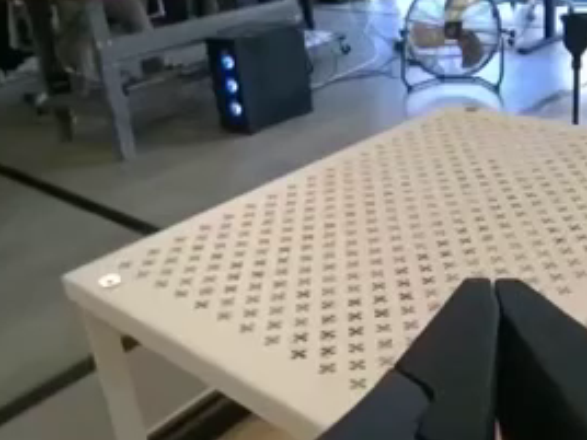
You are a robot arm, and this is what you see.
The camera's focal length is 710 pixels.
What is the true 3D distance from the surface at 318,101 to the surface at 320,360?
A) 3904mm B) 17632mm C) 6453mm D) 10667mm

A

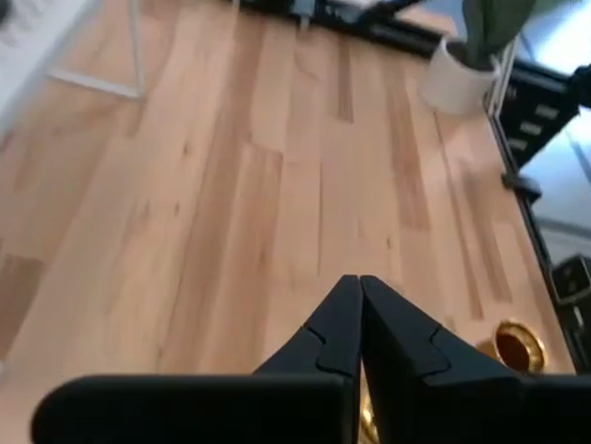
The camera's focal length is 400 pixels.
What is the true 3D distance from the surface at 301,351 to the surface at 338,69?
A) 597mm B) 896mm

A

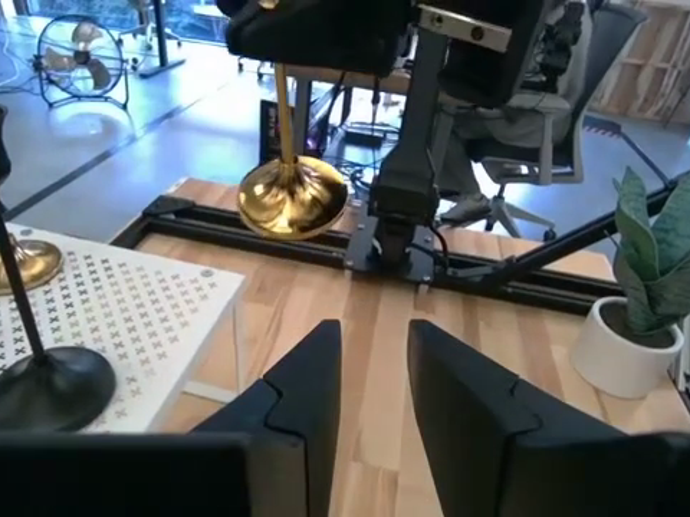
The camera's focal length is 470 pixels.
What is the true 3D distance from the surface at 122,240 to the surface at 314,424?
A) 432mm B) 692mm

B

